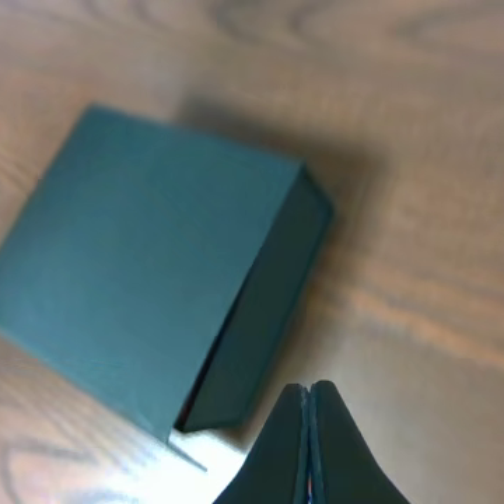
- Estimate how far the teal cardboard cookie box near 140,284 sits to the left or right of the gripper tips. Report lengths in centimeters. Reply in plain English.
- Lining my fingers up with the teal cardboard cookie box near 140,284 takes a sideways move of 10.4cm left.
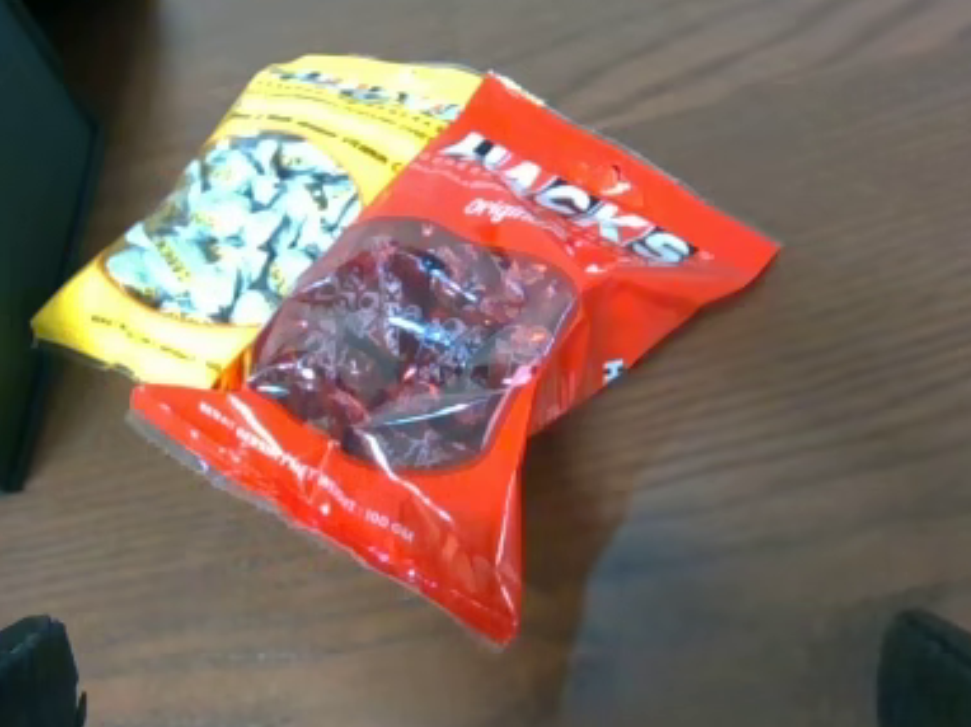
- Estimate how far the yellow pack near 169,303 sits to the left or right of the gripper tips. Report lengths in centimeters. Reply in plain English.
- Lining my fingers up with the yellow pack near 169,303 takes a sideways move of 9.2cm left.
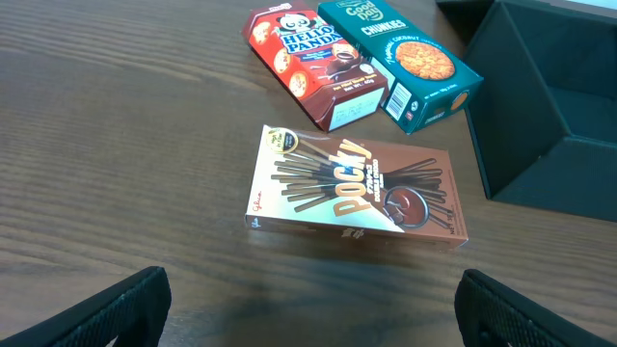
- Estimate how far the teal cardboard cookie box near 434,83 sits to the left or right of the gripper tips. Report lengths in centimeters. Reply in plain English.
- Lining my fingers up with the teal cardboard cookie box near 434,83 takes a sideways move of 10.5cm right.
